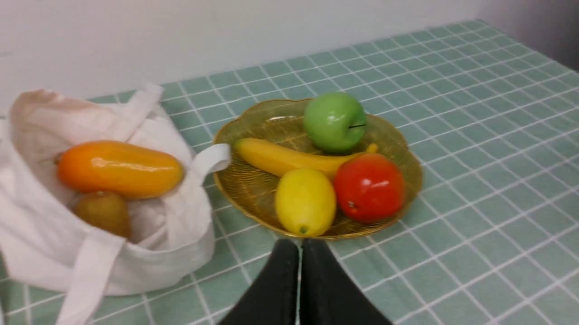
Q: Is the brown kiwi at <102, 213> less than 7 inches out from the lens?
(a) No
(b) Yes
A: (a)
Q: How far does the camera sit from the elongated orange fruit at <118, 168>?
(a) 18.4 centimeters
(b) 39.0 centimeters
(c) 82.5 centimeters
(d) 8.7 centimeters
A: (b)
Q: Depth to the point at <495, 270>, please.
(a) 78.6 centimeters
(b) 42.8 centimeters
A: (b)
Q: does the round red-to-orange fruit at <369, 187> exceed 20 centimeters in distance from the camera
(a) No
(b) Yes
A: (b)
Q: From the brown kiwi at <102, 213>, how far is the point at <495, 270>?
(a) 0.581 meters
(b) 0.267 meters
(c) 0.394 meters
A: (c)
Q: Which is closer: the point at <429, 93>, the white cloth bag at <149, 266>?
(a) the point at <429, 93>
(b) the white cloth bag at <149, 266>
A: (b)
